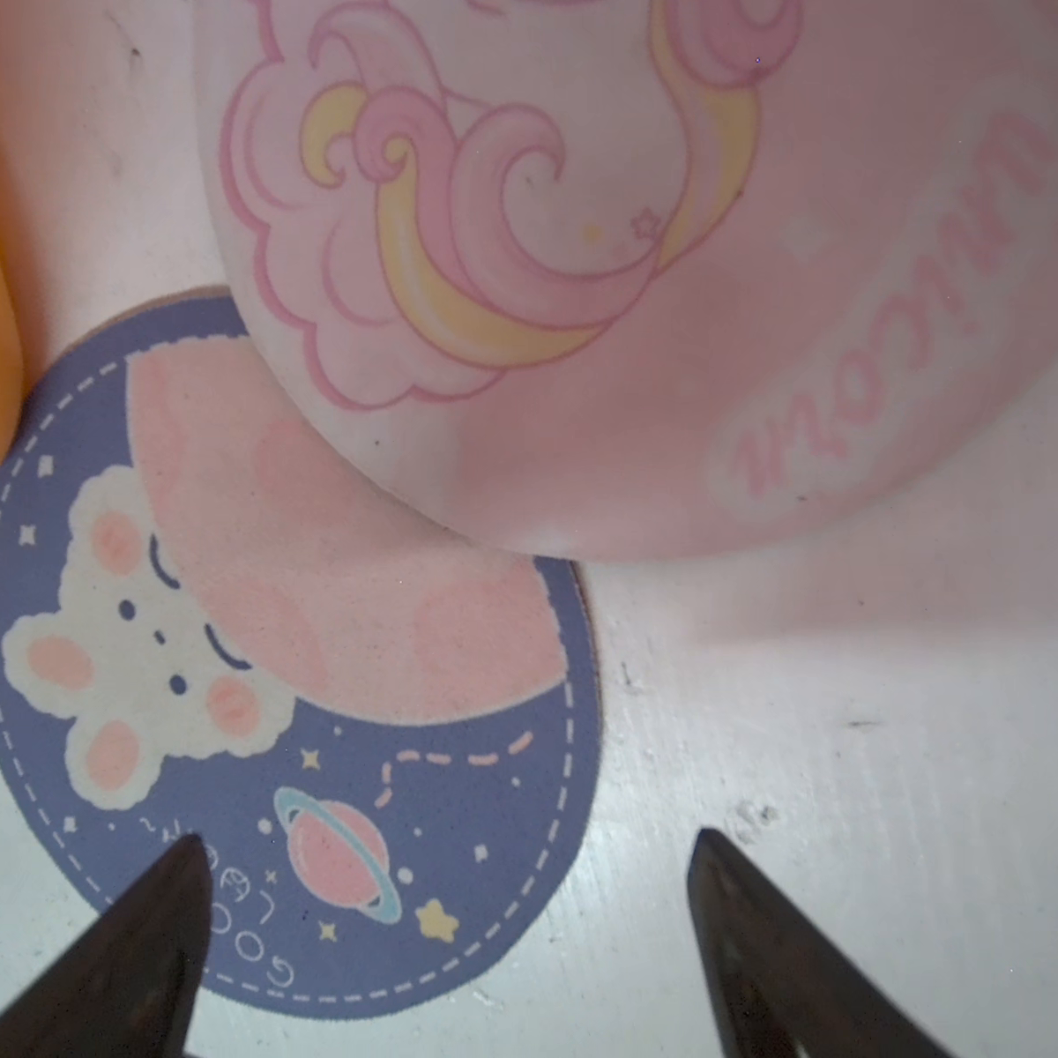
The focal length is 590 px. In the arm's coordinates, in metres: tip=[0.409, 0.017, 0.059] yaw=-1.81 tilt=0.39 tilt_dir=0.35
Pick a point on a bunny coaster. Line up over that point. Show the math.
Bunny coaster: pixel (277, 779)
Going straight down, the gripper lands at: (507, 734)
Error right in the picture ≈ -0.061 m
Error up in the picture ≈ -0.020 m
Picture right, in the arm's axes = (cos(yaw), sin(yaw)) = (cos(-1.81), sin(-1.81)) = (-0.237, -0.972)
Picture up, in the arm's axes = (-sin(yaw), cos(yaw)) = (0.972, -0.237)
Move = error right × picture right + error up × picture up = -0.061 × (-0.237, -0.972) + (-0.020) × (0.972, -0.237) = (-0.005, 0.064) m
Target = tip + move = (0.409, 0.017) + (-0.005, 0.064) = (0.404, 0.081) m
Distance to move = √((-0.005)² + 0.064²) = 0.064 m
Lined up before the move (within 0.02 m)? 0.064 ≥ 0.02, so no
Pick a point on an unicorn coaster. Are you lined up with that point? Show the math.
Unicorn coaster: pixel (644, 276)
Going straight down, the gripper lands at: (507, 734)
Error right in the picture ≈ 0.026 m
Error up in the picture ≈ 0.093 m
Picture right, in the arm's axes = (cos(yaw), sin(yaw)) = (cos(-1.81), sin(-1.81)) = (-0.237, -0.972)
Picture up, in the arm's axes = (-sin(yaw), cos(yaw)) = (0.972, -0.237)
Move = error right × picture right + error up × picture up = 0.026 × (-0.237, -0.972) + 0.093 × (0.972, -0.237) = (0.084, -0.047) m
Target = tip + move = (0.409, 0.017) + (0.084, -0.047) = (0.493, -0.030) m
Distance to move = √(0.084² + (-0.047)²) = 0.096 m
Lined up (within 0.02 m)? 0.096 ≥ 0.02, so no
